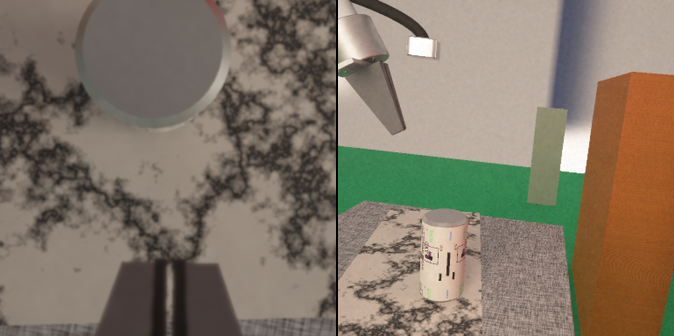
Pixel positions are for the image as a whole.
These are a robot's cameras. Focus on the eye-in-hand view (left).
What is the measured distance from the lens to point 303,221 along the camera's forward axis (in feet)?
1.103

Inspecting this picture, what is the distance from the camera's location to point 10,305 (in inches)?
13.31

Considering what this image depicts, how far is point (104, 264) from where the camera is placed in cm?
33.7

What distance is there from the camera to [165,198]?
335 mm

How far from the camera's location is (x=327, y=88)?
0.332 metres

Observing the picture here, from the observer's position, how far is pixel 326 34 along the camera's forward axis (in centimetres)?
33.0

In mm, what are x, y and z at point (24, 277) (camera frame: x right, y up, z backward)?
(-95, -73, -337)

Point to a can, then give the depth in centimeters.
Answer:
[152,50], 20.9 centimeters

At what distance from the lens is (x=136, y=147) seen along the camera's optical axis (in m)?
0.333

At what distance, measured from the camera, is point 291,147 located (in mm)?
333
